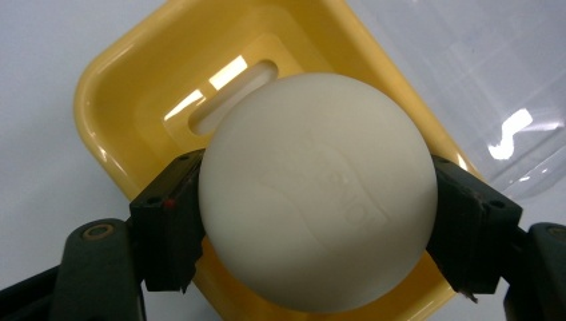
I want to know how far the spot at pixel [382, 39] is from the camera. 12.7 centimetres
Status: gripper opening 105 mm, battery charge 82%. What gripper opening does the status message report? 105 mm
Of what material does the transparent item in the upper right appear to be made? The transparent item appears to be made of clear plastic.
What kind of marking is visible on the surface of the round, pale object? Faint embossed lettering and curved lines
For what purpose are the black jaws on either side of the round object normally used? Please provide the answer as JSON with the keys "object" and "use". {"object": "black jaws", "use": "gripping and holding objects"}
